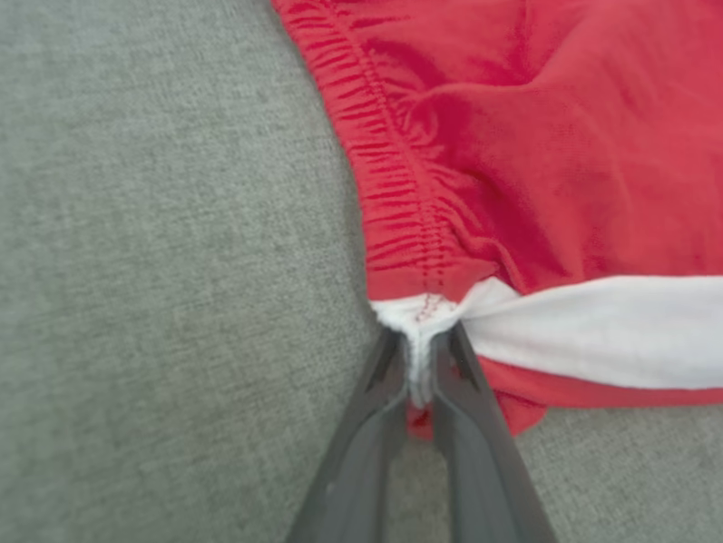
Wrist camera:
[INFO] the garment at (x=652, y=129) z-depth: 4.6 in
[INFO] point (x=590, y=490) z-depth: 3.6 in
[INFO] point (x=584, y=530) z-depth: 3.5 in
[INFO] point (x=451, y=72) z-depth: 4.4 in
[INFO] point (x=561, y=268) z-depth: 3.8 in
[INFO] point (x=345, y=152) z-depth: 4.2 in
